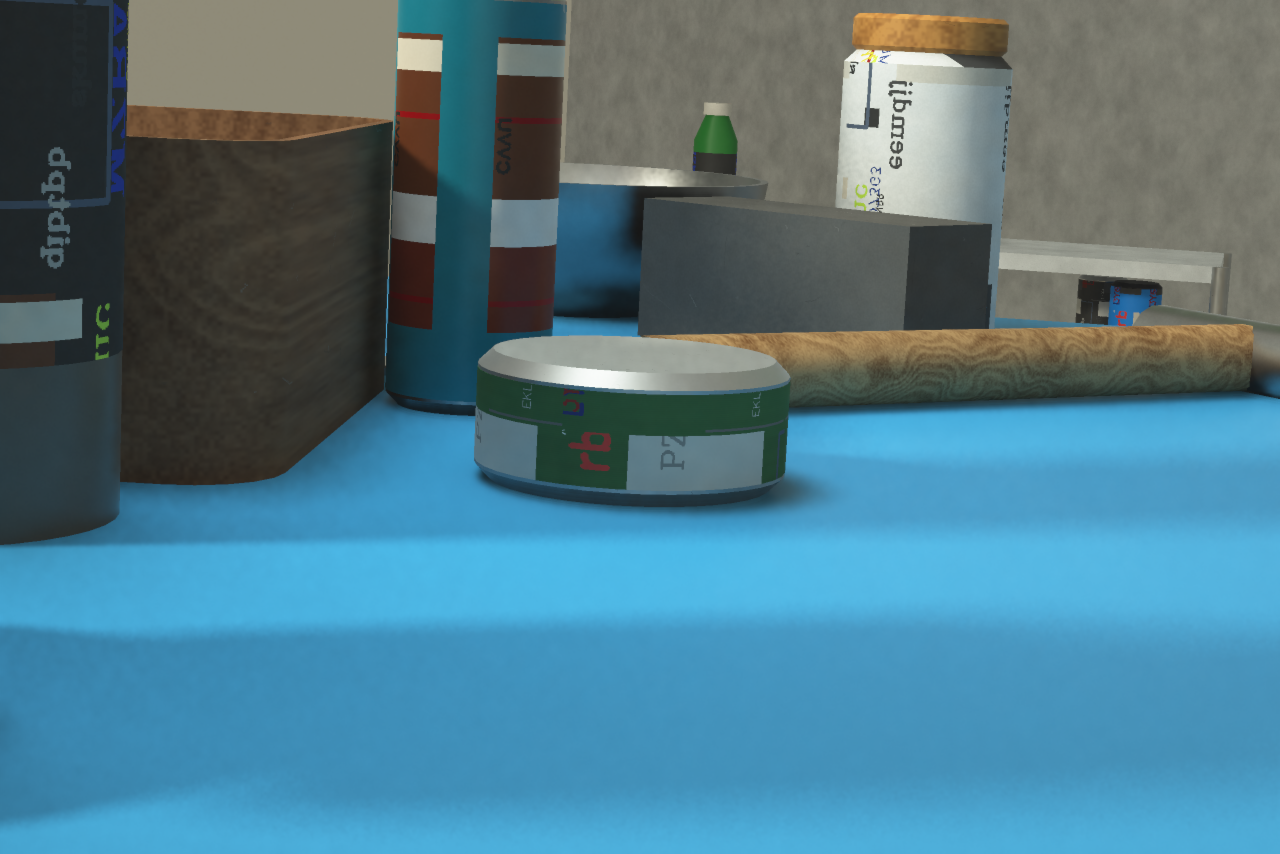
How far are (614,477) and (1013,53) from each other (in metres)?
4.09

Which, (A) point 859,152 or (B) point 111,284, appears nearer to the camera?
(B) point 111,284

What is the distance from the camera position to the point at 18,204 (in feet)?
1.80

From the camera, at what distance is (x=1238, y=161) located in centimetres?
412.4

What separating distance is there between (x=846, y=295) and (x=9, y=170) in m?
0.45

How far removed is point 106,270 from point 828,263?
418 millimetres

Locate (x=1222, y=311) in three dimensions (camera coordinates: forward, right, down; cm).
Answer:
(249.0, 58.4, -11.6)

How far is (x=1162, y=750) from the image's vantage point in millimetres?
438

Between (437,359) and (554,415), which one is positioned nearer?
(554,415)

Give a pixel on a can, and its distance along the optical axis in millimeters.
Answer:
(631,420), 635 millimeters

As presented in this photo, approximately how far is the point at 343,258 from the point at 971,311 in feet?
1.00

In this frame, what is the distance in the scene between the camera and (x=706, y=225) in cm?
98.5

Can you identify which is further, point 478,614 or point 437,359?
point 437,359

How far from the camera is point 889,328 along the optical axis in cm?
92.7

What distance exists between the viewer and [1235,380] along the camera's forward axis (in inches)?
36.01

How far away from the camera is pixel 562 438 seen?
0.64 meters

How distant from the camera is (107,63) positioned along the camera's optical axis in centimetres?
56.7

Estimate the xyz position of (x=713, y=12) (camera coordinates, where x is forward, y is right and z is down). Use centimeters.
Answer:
(547.7, 16.2, -91.4)
